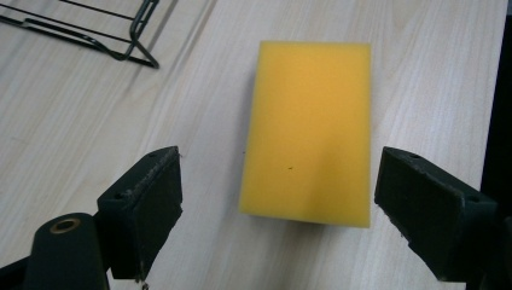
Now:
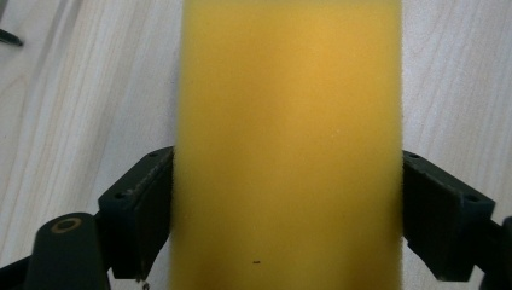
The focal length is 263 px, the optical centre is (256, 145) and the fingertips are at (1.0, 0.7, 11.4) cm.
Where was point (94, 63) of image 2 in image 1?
[198, 77]
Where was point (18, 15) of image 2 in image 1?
[159, 52]
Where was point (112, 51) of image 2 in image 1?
[209, 72]
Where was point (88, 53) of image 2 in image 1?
[195, 72]
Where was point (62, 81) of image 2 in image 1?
[178, 87]
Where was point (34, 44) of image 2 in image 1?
[165, 67]
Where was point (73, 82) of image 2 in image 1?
[184, 88]
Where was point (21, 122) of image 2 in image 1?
[152, 110]
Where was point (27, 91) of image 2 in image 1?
[158, 92]
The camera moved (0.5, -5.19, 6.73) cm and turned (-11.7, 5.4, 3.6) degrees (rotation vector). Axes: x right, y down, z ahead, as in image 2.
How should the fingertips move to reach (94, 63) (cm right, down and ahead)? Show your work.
Match in image 1: (198, 77)
Lens distortion: small
With the camera's turn undone = (198, 77) rotated by (11.7, -5.4, -3.6) degrees = (159, 18)
Parallax in x = 159 − 94 = 65 px
Pixels from centre = 159 − 256 = -97 px
Depth = (focal length × move right − pixels from centre × move ahead) / parallax = (263 × 0.5 − (-97) × 6.73) / 65 = (131.5 − (-652.81)) / 65 = 784.31 / 65 = 12.1 cm
Right of the camera = (x − centre x) × depth / focal length = (94 − 256) × 12.1 / 263 = -7.5 cm
Down from the camera = (y − centre y) × depth / focal length = (63 − 145) × 12.1 / 263 = -3.8 cm
From the fingertips = (right, down, depth) − fingertips = (-7.5, -3.8, 12.1) − (1.0, 0.7, 11.4) = (-8.5, -4.5, 0.7) cm
Would the fingertips close on that exact spot? no
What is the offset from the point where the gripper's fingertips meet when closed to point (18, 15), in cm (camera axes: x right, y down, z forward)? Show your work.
Match in image 1: (159, 52)
Lens distortion: small
With the camera's turn undone = (159, 52) rotated by (11.7, -5.4, -3.6) degrees = (109, -12)
Parallax in x = 109 − 18 = 91 px
Pixels from centre = 109 − 256 = -147 px
Depth = (focal length × move right − pixels from centre × move ahead) / parallax = (263 × 0.5 − (-147) × 6.73) / 91 = (131.5 − (-989.31)) / 91 = 1120.81 / 91 = 12.3 cm
Right of the camera = (x − centre x) × depth / focal length = (18 − 256) × 12.3 / 263 = -11.1 cm
Down from the camera = (y − centre y) × depth / focal length = (15 − 145) × 12.3 / 263 = -6.1 cm
From the fingertips = (right, down, depth) − fingertips = (-11.1, -6.1, 12.3) − (1.0, 0.7, 11.4) = (-12.1, -6.8, 0.9) cm
Would the fingertips close on that exact spot? no
